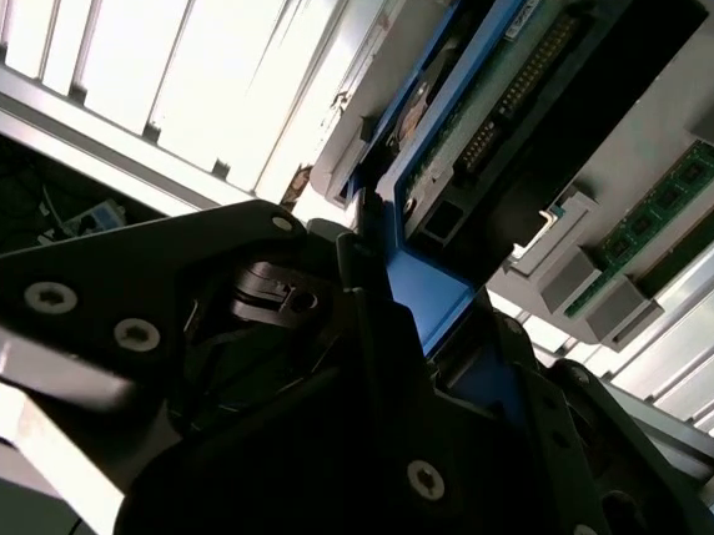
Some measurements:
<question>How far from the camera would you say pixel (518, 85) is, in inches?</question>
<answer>4.5 in</answer>
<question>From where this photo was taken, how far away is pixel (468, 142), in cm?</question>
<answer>12.1 cm</answer>
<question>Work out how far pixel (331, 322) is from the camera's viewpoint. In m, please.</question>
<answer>0.100 m</answer>
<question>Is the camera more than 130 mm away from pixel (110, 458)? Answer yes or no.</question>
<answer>no</answer>
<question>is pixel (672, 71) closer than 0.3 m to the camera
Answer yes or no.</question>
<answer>yes</answer>
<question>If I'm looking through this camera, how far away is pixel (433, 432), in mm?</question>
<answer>73 mm</answer>
